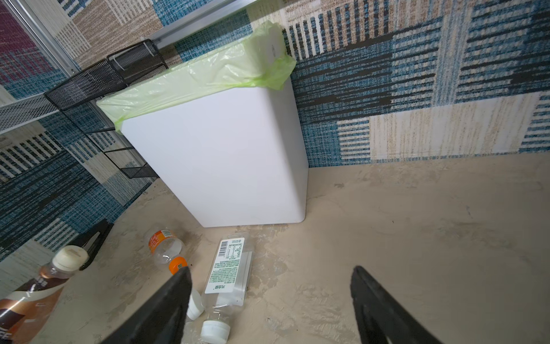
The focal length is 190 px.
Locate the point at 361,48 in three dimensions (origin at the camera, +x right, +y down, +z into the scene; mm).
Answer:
(168, -213, 364)

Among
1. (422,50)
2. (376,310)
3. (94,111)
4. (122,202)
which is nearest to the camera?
(376,310)

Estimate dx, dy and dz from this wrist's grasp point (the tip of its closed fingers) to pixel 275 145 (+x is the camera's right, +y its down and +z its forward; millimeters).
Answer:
(6, -84, 197)

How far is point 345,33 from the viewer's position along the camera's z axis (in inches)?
14.06

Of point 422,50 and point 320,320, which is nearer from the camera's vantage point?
point 320,320

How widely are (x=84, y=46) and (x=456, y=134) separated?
0.97 meters

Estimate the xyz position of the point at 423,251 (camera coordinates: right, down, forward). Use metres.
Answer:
(0.230, 0.117, 0.294)

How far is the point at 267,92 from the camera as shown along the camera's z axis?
0.25 m

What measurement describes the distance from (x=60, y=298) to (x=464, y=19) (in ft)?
3.20

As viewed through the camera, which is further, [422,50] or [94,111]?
[94,111]

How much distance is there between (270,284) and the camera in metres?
0.33

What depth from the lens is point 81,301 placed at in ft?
1.45

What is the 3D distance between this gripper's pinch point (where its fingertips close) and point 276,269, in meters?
0.28

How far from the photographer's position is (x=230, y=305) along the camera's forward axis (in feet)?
1.07

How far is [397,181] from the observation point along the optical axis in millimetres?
403

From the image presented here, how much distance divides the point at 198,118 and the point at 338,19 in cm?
29.8

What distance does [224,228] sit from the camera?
0.46m

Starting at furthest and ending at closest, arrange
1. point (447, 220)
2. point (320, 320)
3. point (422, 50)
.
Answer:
1. point (422, 50)
2. point (447, 220)
3. point (320, 320)

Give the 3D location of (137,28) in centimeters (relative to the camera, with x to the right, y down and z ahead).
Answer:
(-33.0, -32.5, 47.5)

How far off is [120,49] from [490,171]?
88.7 centimetres

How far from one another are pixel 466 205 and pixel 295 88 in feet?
1.24

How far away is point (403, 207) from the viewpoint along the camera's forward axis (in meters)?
0.36

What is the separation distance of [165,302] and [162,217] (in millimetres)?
595

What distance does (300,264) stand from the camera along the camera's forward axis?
341mm

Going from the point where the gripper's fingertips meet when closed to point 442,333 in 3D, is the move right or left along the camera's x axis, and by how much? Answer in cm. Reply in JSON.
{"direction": "right", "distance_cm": 20.0}

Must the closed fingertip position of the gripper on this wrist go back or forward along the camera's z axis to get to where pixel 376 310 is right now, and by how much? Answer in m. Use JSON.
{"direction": "back", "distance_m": 0.021}

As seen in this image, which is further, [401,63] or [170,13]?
[170,13]
